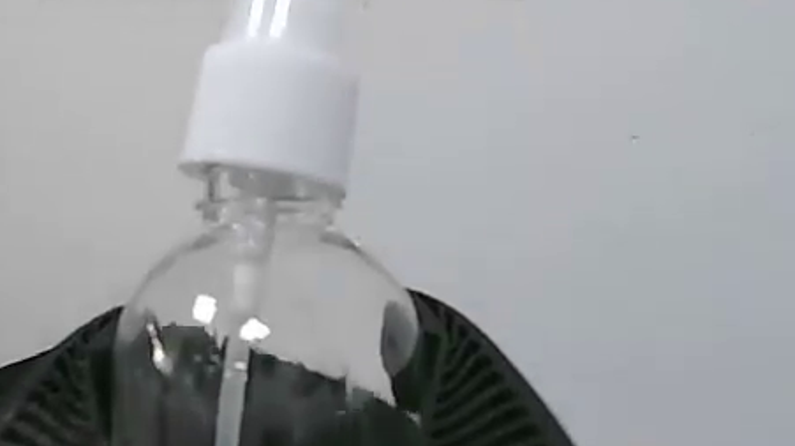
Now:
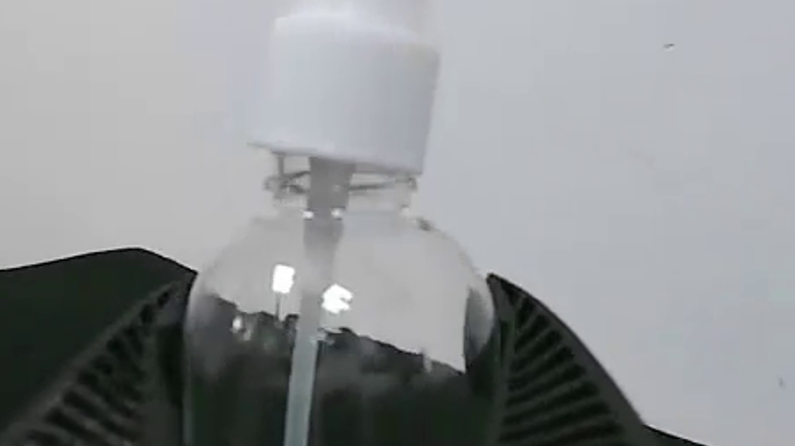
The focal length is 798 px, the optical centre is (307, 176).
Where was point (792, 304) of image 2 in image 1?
[764, 386]
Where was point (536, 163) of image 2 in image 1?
[533, 251]
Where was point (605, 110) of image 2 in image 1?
[590, 207]
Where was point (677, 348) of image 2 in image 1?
[667, 420]
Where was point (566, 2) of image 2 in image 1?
[548, 107]
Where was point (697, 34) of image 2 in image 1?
[667, 141]
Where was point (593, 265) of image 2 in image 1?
[589, 344]
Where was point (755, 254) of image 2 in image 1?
[730, 342]
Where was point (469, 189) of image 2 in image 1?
[476, 272]
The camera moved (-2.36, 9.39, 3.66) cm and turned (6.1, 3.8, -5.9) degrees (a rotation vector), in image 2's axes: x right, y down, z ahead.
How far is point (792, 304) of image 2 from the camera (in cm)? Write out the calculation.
Match in image 1: (764, 386)
Lens distortion: small
With the camera's turn undone = (764, 386) rotated by (-6.1, -3.8, 5.9) degrees = (683, 515)
Parallax in y = 515 − 304 = 211 px
Pixels from centre = 515 − 176 = 339 px
Depth = (focal length × move down − pixels from centre × move ahead) / parallax = (798 × 9.39 − 339 × 3.66) / 211 = (7493.22 − 1240.74) / 211 = 6252.48 / 211 = 29.6 cm
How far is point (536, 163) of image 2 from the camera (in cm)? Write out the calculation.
Match in image 1: (533, 251)
Lens distortion: small
With the camera's turn undone = (533, 251) rotated by (-6.1, -3.8, 5.9) degrees = (467, 356)
Parallax in y = 356 − 163 = 193 px
Pixels from centre = 356 − 176 = 180 px
Depth = (focal length × move down − pixels from centre × move ahead) / parallax = (798 × 9.39 − 180 × 3.66) / 193 = (7493.22 − 658.8) / 193 = 6834.42 / 193 = 35.4 cm
